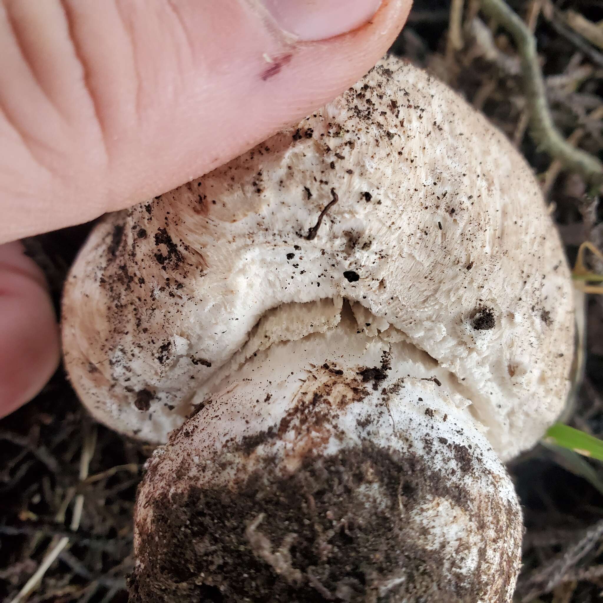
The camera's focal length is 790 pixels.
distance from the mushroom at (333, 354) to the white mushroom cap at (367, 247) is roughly 1.5 centimetres
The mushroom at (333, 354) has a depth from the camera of 9.9 centimetres.
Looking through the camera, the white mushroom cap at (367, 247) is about 9.2 centimetres away.
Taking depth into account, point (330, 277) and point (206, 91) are 2.7 centimetres apart.
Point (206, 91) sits 8.4 centimetres from the camera.
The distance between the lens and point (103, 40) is 8.0 centimetres.
